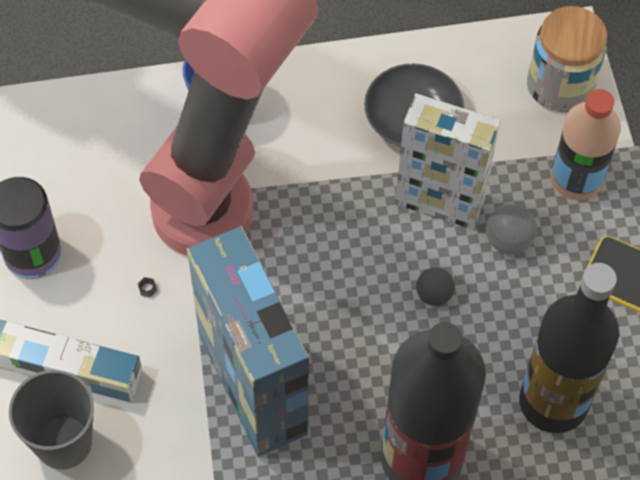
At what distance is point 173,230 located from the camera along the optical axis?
1799 millimetres

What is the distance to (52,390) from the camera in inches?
66.19

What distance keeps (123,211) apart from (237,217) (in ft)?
0.456

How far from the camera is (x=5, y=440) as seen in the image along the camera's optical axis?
5.645 ft

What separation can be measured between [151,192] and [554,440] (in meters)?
0.507

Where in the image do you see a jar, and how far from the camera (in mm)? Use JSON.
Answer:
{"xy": [567, 58], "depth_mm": 1821}

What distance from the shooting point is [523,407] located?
1.730 m

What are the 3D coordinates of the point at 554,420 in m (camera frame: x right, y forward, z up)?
(0.246, 1.698, -0.189)

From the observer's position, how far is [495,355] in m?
1.772

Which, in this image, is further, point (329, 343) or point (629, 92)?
point (629, 92)

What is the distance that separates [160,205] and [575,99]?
50.3cm

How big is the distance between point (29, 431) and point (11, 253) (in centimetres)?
19.8

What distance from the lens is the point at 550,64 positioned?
183.9 centimetres

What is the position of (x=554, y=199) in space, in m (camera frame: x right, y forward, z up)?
(0.269, 1.862, 0.047)

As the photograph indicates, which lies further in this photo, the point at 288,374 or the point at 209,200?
the point at 209,200

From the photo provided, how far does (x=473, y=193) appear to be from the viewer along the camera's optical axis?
1772 millimetres

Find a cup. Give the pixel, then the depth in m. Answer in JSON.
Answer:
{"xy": [54, 417], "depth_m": 1.725}

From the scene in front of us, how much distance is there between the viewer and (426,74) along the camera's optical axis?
1.918 m
